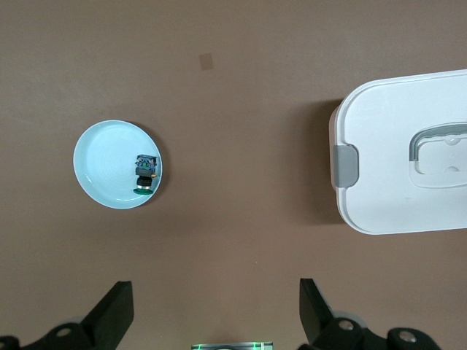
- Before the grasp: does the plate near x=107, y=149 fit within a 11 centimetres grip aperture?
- No
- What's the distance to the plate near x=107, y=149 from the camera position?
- 58.7 centimetres
